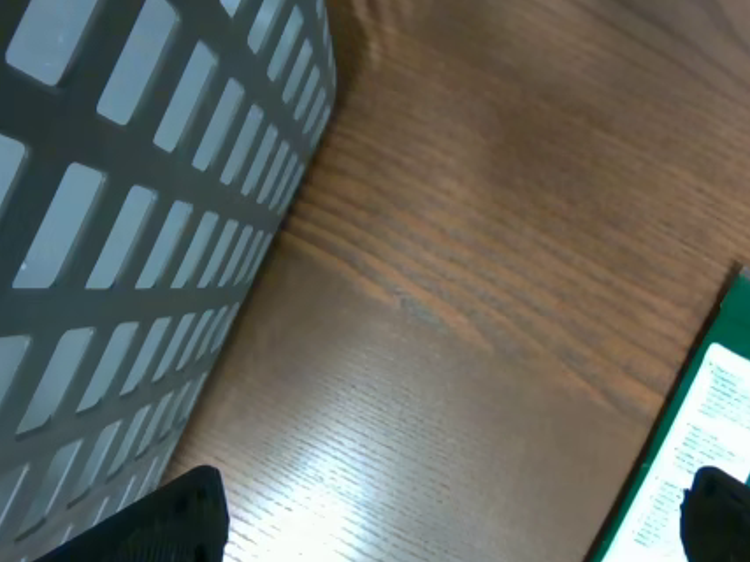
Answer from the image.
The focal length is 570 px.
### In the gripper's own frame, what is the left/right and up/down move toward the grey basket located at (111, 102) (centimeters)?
left 6.6, then up 5.8

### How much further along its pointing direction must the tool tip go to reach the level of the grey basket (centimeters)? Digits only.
4.3

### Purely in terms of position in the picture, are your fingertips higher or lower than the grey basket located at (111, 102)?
lower

